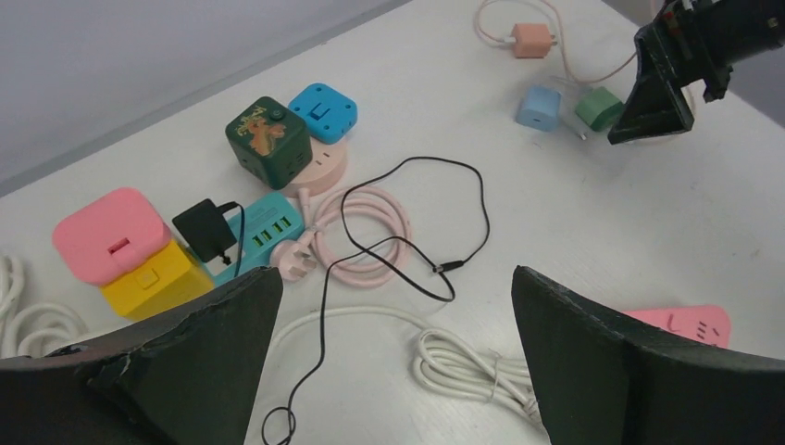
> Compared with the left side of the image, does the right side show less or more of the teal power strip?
Less
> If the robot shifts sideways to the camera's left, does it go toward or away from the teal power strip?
Toward
